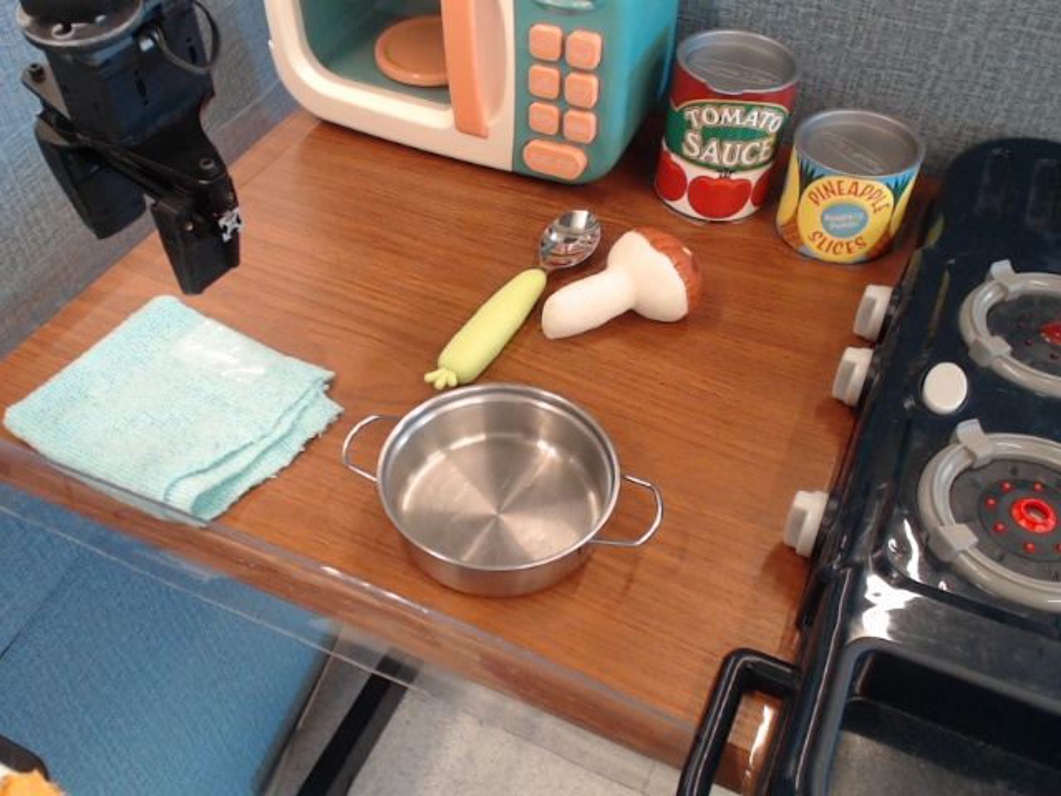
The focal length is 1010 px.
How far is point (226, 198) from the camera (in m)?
0.379
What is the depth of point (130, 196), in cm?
42.7
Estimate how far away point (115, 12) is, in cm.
32.9
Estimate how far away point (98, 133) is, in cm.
36.2
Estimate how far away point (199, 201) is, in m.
0.368
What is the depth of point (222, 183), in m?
0.374
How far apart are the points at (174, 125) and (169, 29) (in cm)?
3.4
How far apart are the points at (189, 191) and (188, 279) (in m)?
0.043
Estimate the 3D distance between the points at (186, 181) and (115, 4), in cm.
6.3
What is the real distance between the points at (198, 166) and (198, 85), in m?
0.040
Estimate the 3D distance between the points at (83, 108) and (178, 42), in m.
0.041
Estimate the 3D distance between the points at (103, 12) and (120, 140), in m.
0.047
